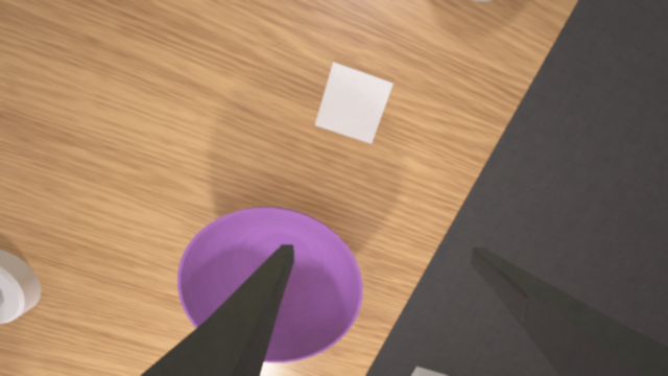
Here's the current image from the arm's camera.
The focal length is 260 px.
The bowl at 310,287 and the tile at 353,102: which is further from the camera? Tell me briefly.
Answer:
The bowl, I'd say.
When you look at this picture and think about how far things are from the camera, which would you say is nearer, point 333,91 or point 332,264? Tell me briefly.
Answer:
Looks like point 333,91.
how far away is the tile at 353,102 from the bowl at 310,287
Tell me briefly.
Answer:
About 8.3in, straight-line.
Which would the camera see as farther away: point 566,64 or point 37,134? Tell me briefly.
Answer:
Point 566,64 is further.
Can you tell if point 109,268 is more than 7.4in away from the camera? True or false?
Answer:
true
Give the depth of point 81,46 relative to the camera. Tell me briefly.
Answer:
Estimated at 9.1in.
